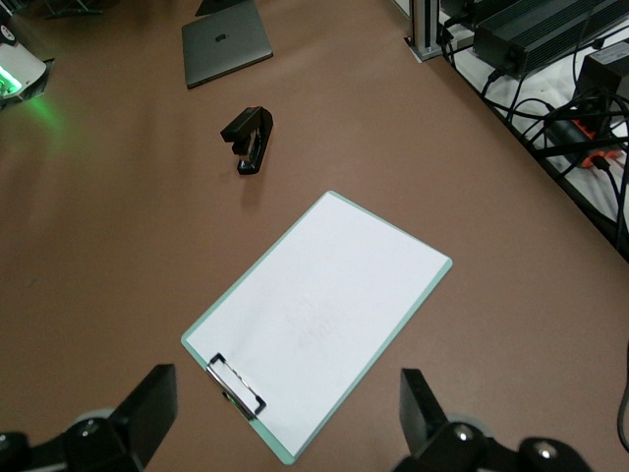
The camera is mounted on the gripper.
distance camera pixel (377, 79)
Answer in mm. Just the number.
725
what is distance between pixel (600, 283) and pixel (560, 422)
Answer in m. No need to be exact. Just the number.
0.17
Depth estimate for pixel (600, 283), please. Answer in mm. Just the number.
427
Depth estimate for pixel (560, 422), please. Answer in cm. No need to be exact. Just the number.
36
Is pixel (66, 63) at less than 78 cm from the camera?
No.
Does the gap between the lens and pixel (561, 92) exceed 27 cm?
Yes.
